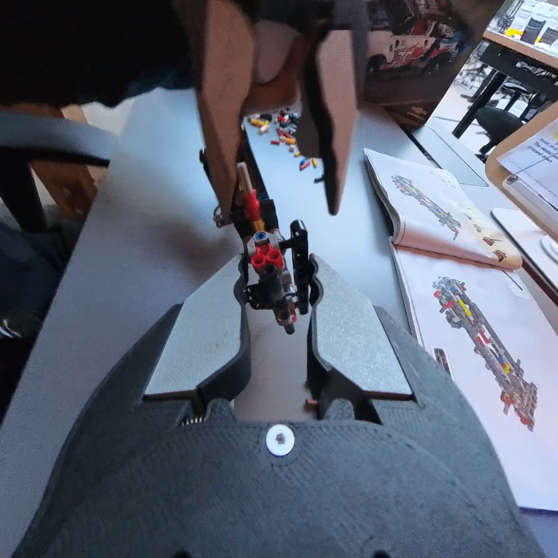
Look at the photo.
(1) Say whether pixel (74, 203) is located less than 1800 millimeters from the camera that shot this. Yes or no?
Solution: yes
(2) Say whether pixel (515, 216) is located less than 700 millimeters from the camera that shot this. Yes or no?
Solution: yes
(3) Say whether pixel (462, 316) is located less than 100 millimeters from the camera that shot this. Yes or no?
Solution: no
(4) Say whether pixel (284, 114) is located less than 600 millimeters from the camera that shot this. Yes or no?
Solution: yes
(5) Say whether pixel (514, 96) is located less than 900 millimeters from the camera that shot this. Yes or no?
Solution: no
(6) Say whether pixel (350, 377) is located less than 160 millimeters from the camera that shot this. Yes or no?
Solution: yes
